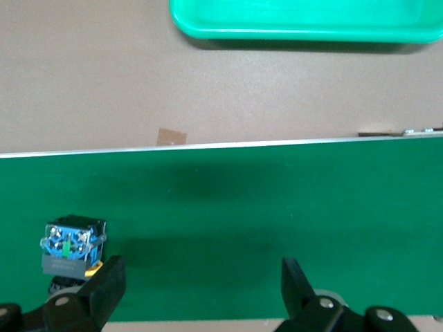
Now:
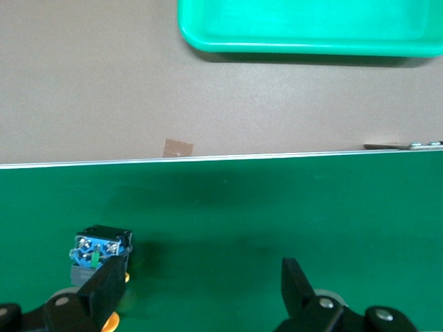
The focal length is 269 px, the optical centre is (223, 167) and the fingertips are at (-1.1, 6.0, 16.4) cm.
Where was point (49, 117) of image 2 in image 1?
[40, 107]
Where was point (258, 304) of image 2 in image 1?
[255, 299]
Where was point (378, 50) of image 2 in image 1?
[373, 36]
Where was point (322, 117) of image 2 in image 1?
[317, 105]
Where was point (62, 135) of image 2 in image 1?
[54, 124]
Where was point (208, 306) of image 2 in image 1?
[201, 299]
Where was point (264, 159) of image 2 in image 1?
[255, 147]
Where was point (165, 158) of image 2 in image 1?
[158, 147]
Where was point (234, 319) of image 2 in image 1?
[230, 312]
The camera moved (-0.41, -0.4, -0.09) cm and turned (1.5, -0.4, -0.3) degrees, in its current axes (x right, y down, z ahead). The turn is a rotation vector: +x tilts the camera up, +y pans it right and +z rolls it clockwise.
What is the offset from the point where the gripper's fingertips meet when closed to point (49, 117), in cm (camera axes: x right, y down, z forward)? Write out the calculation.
In image 1: (40, 107)
Lens distortion: small
Without the rotation = (40, 107) rotated by (-1.5, 0.4, 0.3) degrees = (44, 114)
Shift in x = 44 − 49 = -5 px, too small to triangulate
Depth ≈ 28.0 cm
Right of the camera ≈ -18.3 cm
Down from the camera ≈ -5.2 cm
Offset = (right, down, depth) − fingertips = (-18.3, -5.2, 28.0) − (-1.1, 6.0, 16.4) = (-17.2, -11.2, 11.6) cm
If I closed now, would that point be between the fingertips? no
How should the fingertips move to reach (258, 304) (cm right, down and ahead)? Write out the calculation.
In image 1: (255, 299)
Lens distortion: small
Without the rotation = (255, 299) rotated by (-1.5, 0.4, 0.3) degrees = (257, 308)
Shift in y = 308 − 304 = 4 px, too small to triangulate
Depth ≈ 21.7 cm
Right of the camera ≈ 2.9 cm
Down from the camera ≈ 11.2 cm
Offset = (right, down, depth) − fingertips = (2.9, 11.2, 21.7) − (-1.1, 6.0, 16.4) = (4.0, 5.2, 5.3) cm
If I closed now, would that point be between the fingertips? no
